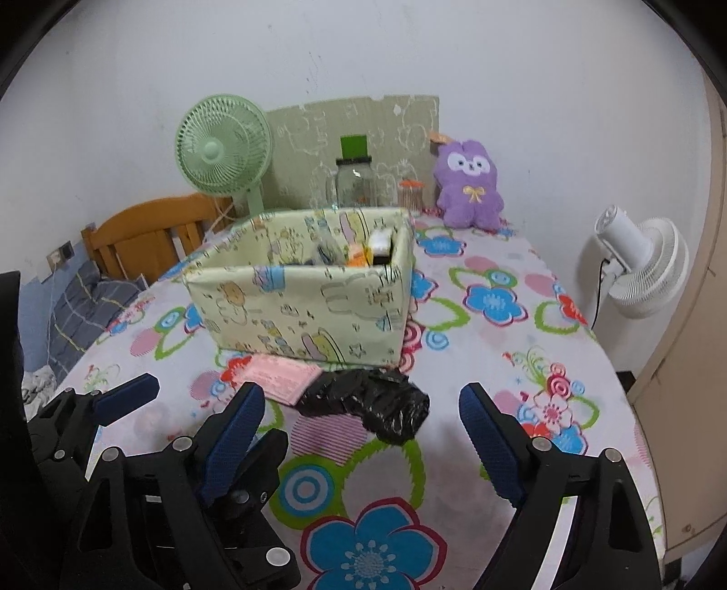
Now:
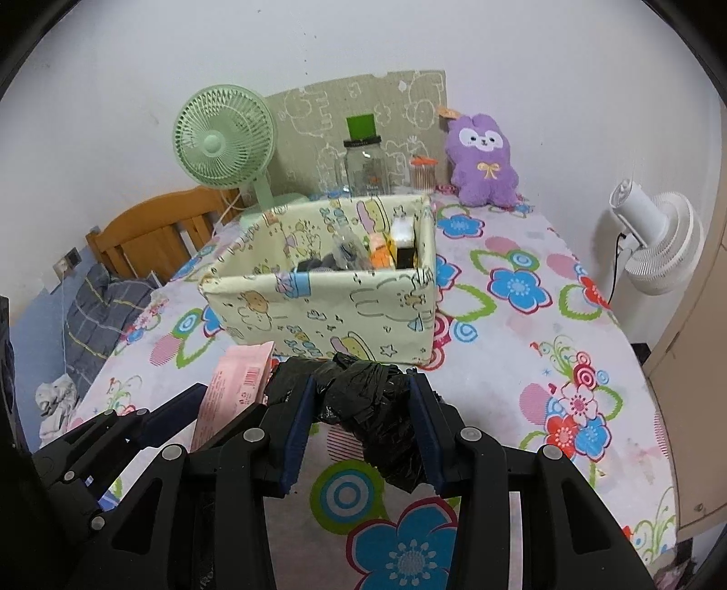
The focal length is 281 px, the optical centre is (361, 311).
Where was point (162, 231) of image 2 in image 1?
[155, 236]
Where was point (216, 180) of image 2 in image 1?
[211, 187]
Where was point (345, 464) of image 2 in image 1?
[305, 459]
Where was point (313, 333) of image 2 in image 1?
[285, 329]
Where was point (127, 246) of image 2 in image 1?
[120, 246]
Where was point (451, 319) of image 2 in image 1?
[423, 328]
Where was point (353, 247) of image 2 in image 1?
[332, 253]
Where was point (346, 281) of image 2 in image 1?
[318, 275]
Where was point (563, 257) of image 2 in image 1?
[542, 277]
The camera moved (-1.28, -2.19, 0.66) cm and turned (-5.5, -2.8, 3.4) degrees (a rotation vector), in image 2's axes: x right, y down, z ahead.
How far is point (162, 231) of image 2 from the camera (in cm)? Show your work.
In image 1: (155, 236)
Lens distortion: too large to triangulate
Estimated depth: about 76.8 cm
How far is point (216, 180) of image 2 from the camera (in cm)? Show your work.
In image 1: (211, 187)
Lens distortion: too large to triangulate
Estimated depth: about 44.5 cm
